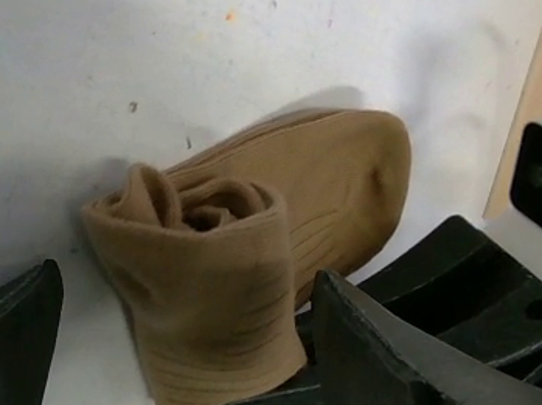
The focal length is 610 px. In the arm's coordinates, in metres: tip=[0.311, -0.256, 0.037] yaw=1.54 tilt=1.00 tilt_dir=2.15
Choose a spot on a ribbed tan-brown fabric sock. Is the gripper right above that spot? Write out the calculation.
Ribbed tan-brown fabric sock: at (198, 258)
Going straight down, the gripper lands at: (183, 280)
Error right in the picture ≈ 0.001 m
Error up in the picture ≈ 0.007 m
Picture right, in the arm's axes = (cos(yaw), sin(yaw)) = (cos(1.54), sin(1.54)) = (0.031, 1.000)
Picture up, in the arm's axes = (-sin(yaw), cos(yaw)) = (-1.000, 0.031)
Move = error right × picture right + error up × picture up = 0.001 × (0.031, 1.000) + 0.007 × (-1.000, 0.031) = (-0.007, 0.001) m
New position = tip + move = (0.311, -0.256) + (-0.007, 0.001) = (0.304, -0.255) m
Length of the move = √((-0.007)² + 0.001²) = 0.007 m
Lined up (within 0.02 m)? 0.007 < 0.02, so yes
